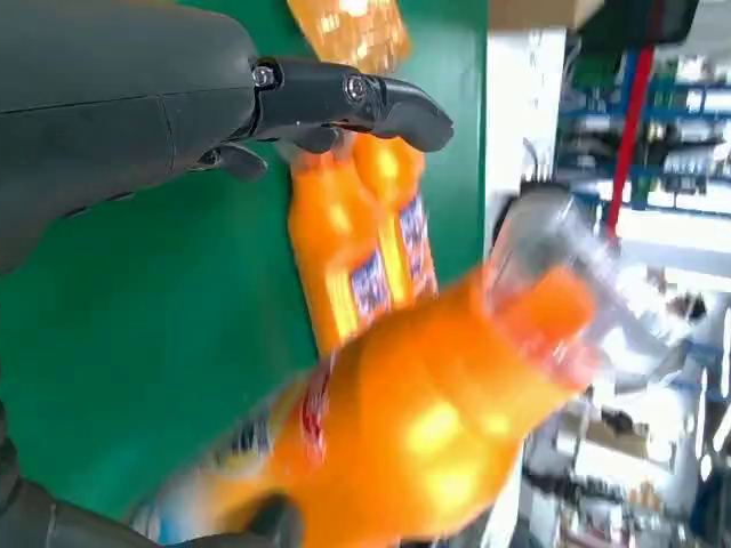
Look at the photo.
The surface at (362,57) — depth?
(A) 65.9 cm (B) 39.4 cm
B
I'd like the distance from the camera to the surface at (505,196).
(A) 95.9 cm (B) 56.0 cm
A
In this picture, how far from the camera is the surface at (221,184)?
(A) 33.7 cm (B) 123.9 cm (C) 64.6 cm (D) 17.6 cm
A
At what distance from the camera does the surface at (248,396) appear?
(A) 40.0 cm (B) 26.2 cm
A
Under 56 cm from the camera, the surface at (280,367)?
(A) Yes (B) No
A
which is deeper the surface at (258,26) or the surface at (127,207)
(A) the surface at (127,207) (B) the surface at (258,26)
B
The surface at (258,26) to the surface at (505,196), how far?
(A) 395.4 cm (B) 70.7 cm (C) 222.8 cm (D) 125.5 cm
B
